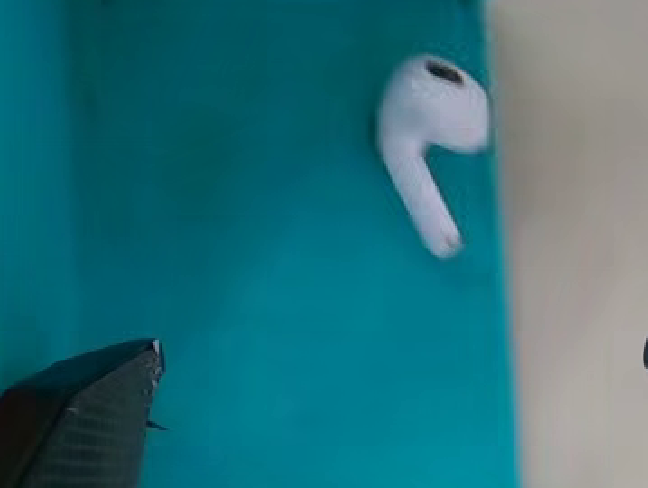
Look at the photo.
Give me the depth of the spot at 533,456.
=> Roughly 18.0 cm.
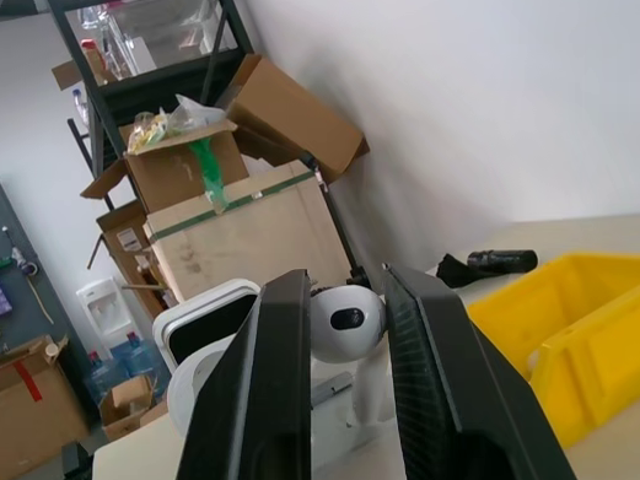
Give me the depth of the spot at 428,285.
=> Roughly 8.3 cm.
